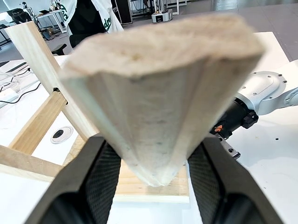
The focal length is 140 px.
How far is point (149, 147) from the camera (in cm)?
6.8
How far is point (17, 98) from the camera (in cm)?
48.9
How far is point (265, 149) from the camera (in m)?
0.25
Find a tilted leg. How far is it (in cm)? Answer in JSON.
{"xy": [158, 93], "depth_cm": 4.3}
